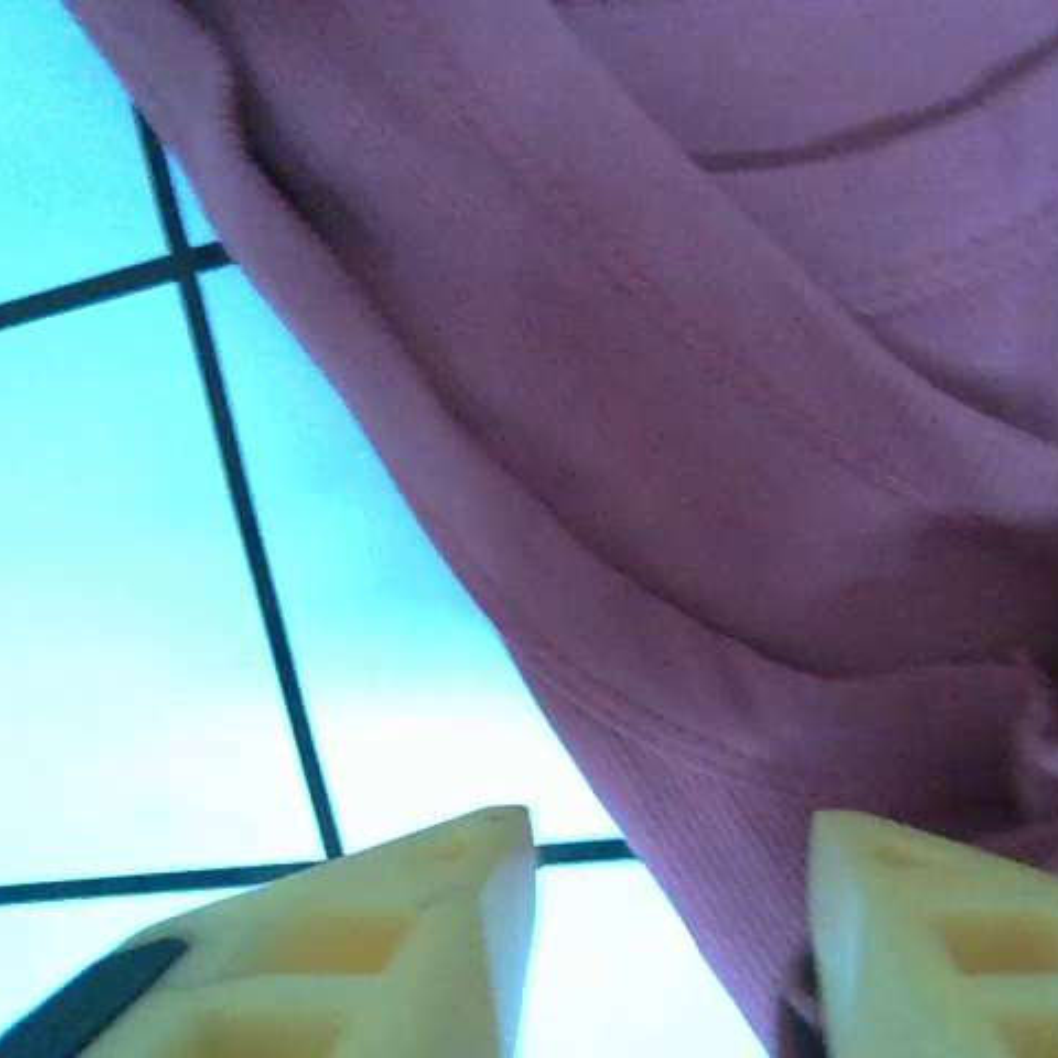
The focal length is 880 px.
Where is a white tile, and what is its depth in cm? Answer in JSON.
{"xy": [122, 721], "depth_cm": 15.0}
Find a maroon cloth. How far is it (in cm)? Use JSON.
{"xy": [862, 380], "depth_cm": 11.2}
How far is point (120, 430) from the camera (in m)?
0.140
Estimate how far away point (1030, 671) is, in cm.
10.9
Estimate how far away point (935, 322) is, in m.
0.111
